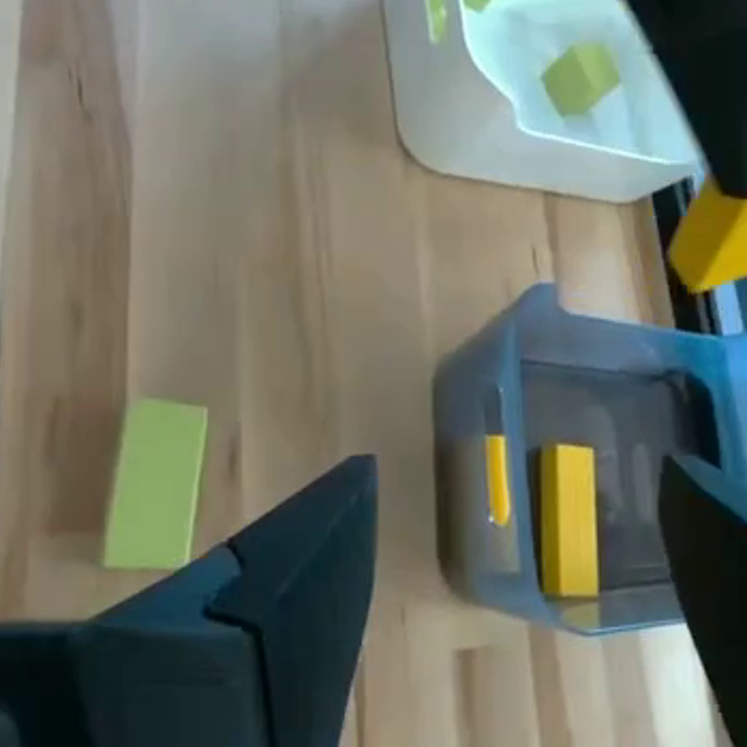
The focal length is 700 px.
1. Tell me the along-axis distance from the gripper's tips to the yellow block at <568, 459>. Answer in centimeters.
roughly 22.0 centimeters
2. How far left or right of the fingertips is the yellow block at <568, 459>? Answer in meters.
right: 0.045 meters
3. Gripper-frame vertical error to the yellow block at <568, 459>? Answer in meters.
down: 0.115 meters
